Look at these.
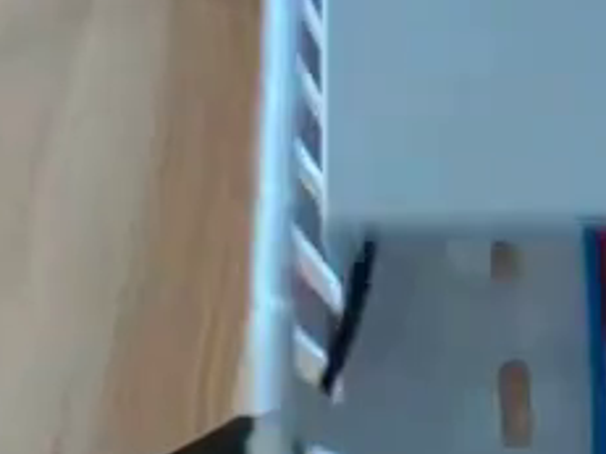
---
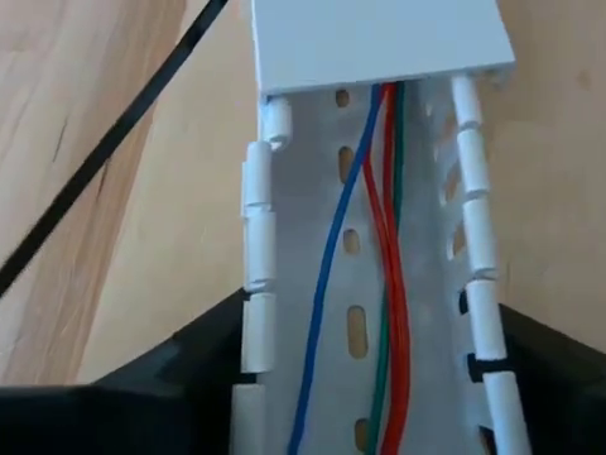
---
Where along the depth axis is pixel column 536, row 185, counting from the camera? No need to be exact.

0.12 metres

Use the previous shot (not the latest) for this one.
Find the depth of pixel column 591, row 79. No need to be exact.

0.11 metres

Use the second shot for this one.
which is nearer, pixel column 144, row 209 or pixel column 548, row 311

pixel column 548, row 311

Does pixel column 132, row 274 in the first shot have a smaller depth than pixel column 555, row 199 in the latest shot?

no

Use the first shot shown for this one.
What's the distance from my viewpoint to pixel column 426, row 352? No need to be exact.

0.16 metres

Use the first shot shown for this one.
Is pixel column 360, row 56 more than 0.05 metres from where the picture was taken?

yes

